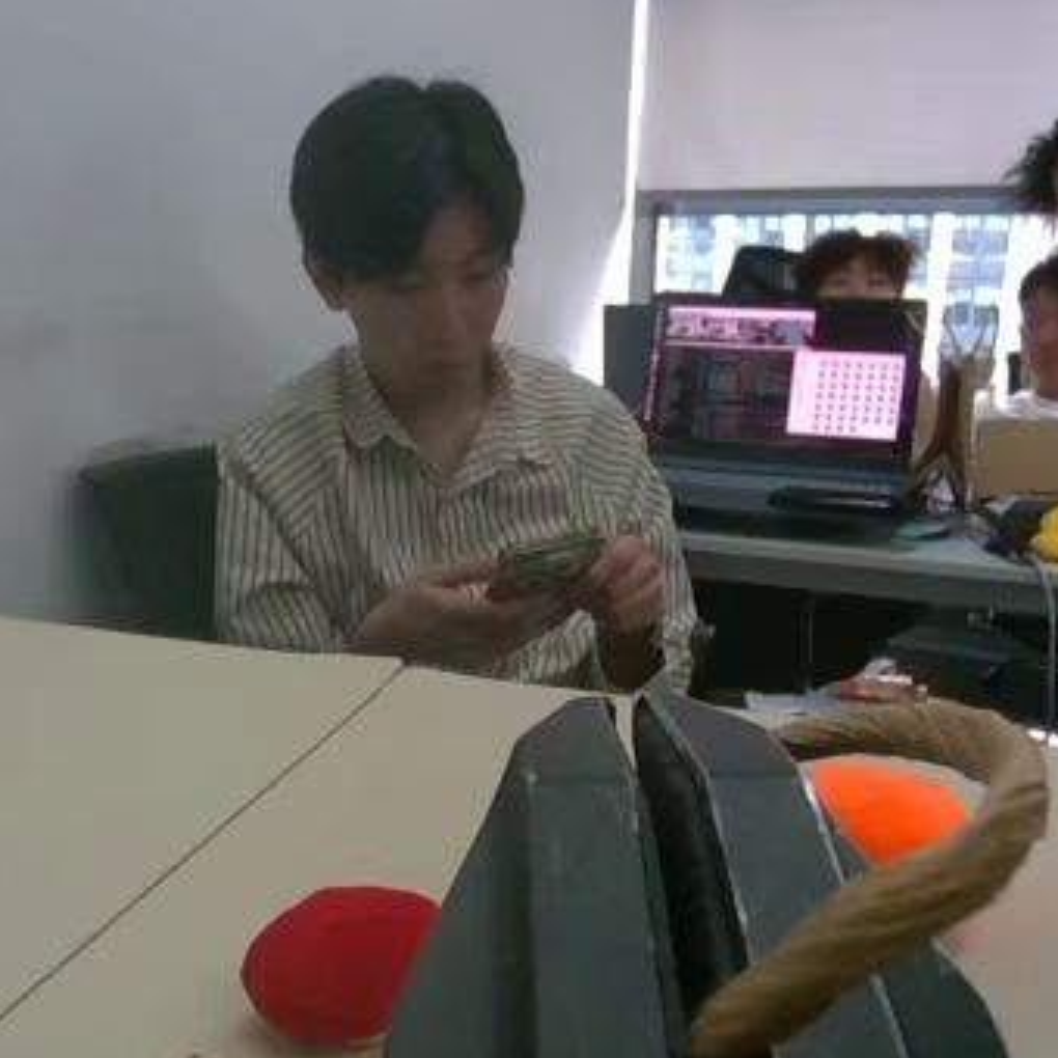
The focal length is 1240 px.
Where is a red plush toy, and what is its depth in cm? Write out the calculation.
Position in the image: (328, 963)
Endpoints: (293, 1037), (364, 888)
Apparent span = √((364 − 293)² + (1037 − 888)²) = 165 px
Physical span ≈ 5.7 cm
Distance from the camera = focal length × physical span / apparent span = 1240 × 5.7 / 165 = 42.8 cm
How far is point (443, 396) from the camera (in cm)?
103.4
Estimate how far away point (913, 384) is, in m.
1.368
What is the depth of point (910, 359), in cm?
136.5
